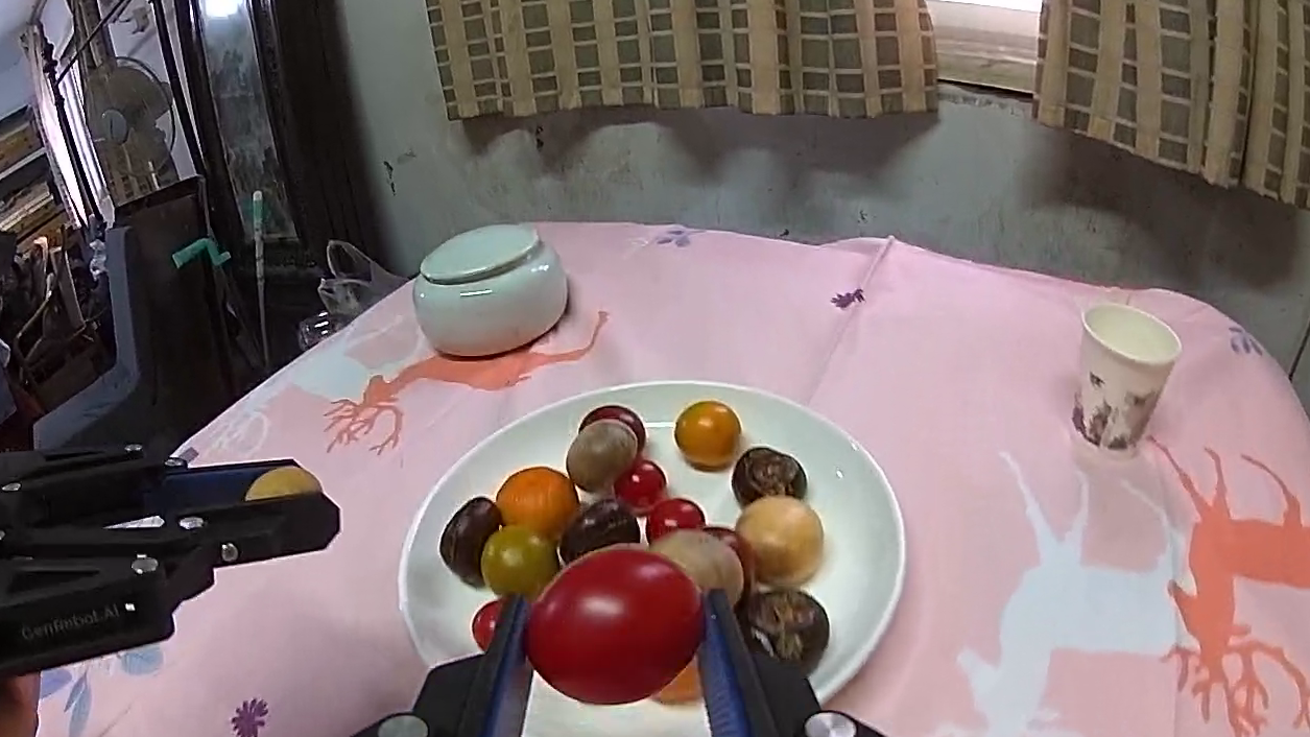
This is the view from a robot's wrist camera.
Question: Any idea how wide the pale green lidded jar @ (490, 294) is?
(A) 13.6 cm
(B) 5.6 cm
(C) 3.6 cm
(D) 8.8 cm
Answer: (A) 13.6 cm

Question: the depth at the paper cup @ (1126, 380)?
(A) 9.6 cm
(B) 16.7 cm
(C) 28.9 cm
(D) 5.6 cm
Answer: (C) 28.9 cm

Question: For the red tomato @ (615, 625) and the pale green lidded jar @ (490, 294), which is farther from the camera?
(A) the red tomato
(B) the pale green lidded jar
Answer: (B) the pale green lidded jar

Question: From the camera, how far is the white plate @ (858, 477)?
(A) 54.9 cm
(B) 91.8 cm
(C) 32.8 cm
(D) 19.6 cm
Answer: (C) 32.8 cm

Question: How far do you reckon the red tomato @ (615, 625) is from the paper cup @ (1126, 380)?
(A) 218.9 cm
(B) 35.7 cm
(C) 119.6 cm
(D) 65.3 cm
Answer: (B) 35.7 cm

